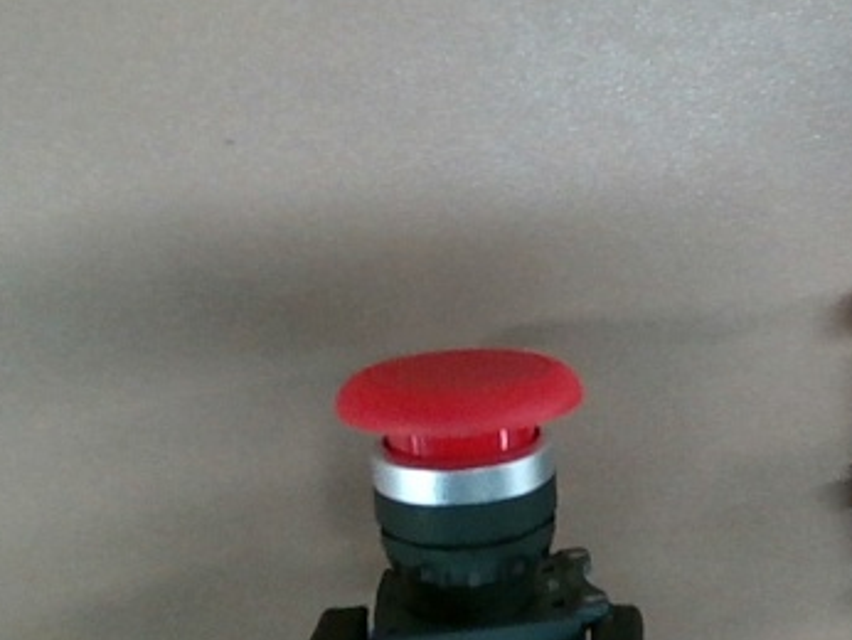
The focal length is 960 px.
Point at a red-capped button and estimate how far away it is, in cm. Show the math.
Location: (454, 407)
Edge pixels: (342, 419), (580, 397)
Apparent size = √((580 - 342)² + (419 - 397)²) = 239 px
True size ≈ 3.7 cm
Depth = focal length × true size / apparent size = 960 × 3.7 / 239 = 14.9 cm
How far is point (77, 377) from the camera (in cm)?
18.0
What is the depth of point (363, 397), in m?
0.148
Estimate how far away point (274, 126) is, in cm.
17.5
